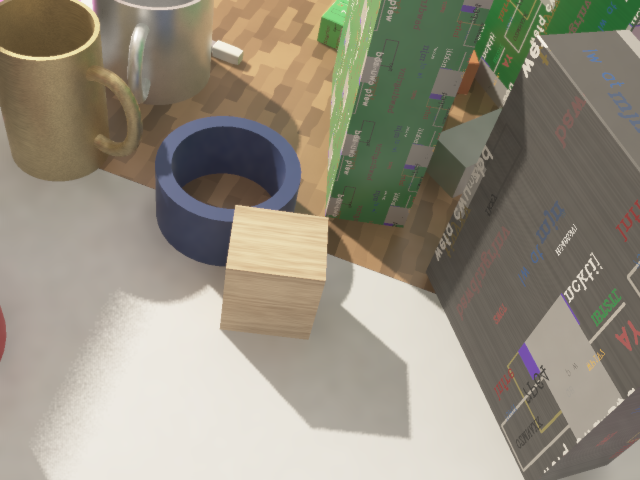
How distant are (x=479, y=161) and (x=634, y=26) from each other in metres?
0.172

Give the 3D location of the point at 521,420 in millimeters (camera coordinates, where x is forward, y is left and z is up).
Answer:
(421, -118, -105)

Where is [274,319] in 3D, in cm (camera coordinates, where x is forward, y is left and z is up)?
(44.7, 2.8, -4.9)

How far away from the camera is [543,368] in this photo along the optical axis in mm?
393

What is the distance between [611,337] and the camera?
13.28 inches

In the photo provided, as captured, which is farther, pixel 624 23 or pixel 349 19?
pixel 349 19

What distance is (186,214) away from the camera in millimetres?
455

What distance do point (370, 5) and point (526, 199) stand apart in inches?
5.96

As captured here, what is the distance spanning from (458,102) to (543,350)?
30.9cm

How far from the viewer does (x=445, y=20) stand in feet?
1.304

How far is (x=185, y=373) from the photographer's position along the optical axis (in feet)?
1.430

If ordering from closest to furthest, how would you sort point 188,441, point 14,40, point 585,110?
point 585,110, point 188,441, point 14,40

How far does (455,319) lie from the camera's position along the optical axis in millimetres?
481

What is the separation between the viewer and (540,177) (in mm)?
371

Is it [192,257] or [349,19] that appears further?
[349,19]

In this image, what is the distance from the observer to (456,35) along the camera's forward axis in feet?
1.327

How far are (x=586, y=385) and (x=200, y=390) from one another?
0.711 ft
